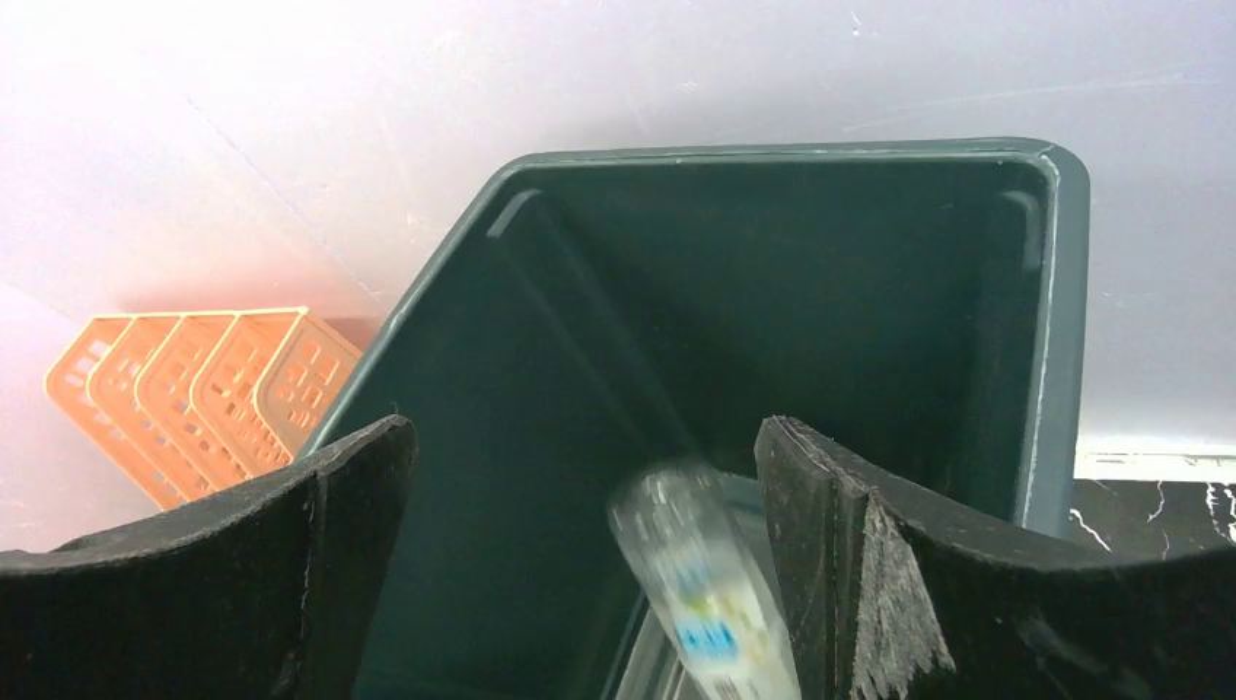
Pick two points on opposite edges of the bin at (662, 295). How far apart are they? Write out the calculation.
Actual span ≈ 28.8 cm
Edges: (315, 433), (1076, 409)
Span in pixels = √((1076 − 315)² + (433 − 409)²) = 761 px
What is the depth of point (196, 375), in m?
0.53
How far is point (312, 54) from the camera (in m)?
0.35
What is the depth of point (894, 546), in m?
0.08
